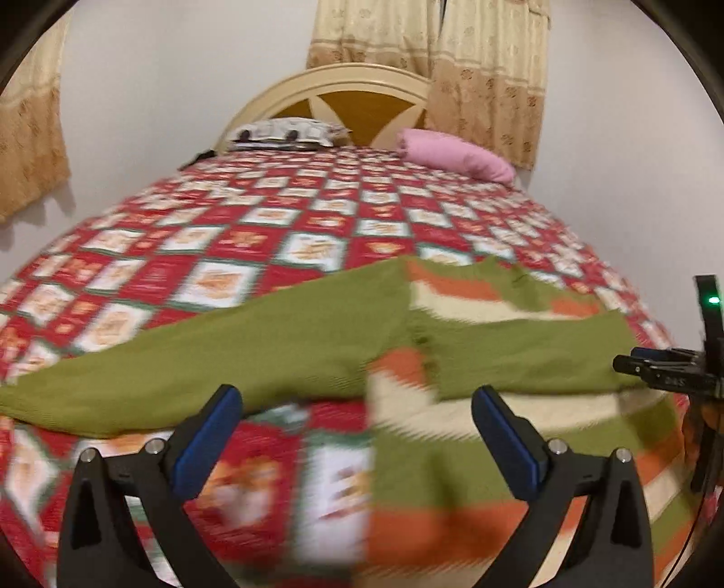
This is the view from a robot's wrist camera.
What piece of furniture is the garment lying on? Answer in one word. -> Bed
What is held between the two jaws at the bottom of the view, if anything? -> Nothing
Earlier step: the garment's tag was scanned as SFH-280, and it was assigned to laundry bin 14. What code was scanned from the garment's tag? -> SFH-280
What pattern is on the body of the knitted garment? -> Horizontal stripes
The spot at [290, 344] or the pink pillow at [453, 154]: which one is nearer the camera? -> spot at [290, 344]
